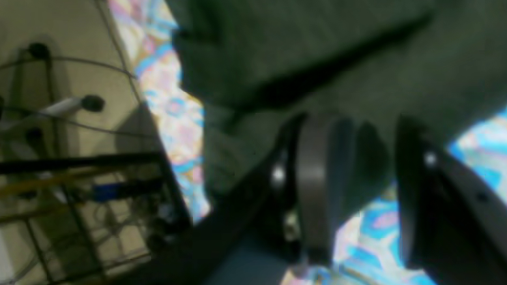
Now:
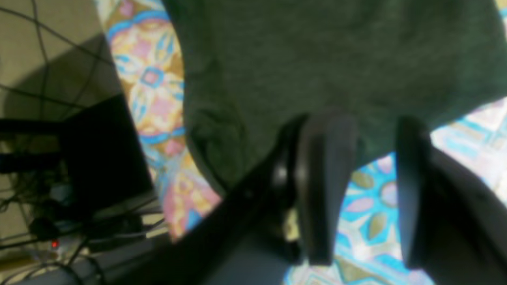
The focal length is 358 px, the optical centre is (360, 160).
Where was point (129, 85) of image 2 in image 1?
[157, 118]
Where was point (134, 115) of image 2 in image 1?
[165, 146]
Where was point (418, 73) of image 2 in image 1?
[431, 62]
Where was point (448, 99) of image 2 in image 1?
[473, 88]
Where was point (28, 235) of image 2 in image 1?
[146, 249]
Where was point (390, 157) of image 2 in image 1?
hidden
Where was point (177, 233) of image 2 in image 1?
hidden
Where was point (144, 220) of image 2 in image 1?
hidden
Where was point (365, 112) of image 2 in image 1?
[375, 116]
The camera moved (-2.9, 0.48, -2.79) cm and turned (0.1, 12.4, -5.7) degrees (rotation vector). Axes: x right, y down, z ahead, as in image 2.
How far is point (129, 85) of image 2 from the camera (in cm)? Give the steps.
Same point in image 1: (157, 118)
Lens distortion: small
With the camera's turn undone = (157, 118) rotated by (-0.1, -12.4, 5.7) degrees = (45, 84)
Parallax in x = 45 - 129 = -84 px
Pixels from centre = 45 - 360 = -315 px
Depth = (focal length * move right - pixels from centre * move ahead) / parallax = (358 * (-2.9) - (-315) * (-2.79)) / (-84) = (-1038.2 - 878.85) / (-84) = -1917.05 / (-84) = 22.8 cm
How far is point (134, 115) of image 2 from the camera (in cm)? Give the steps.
Same point in image 1: (165, 146)
Lens distortion: small
With the camera's turn undone = (165, 146) rotated by (-0.1, -12.4, 5.7) degrees = (52, 118)
Parallax in x = 52 - 134 = -82 px
Pixels from centre = 52 - 360 = -308 px
Depth = (focal length * move right - pixels from centre * move ahead) / parallax = (358 * (-2.9) - (-308) * (-2.79)) / (-82) = (-1038.2 - 859.32) / (-82) = -1897.52 / (-82) = 23.1 cm
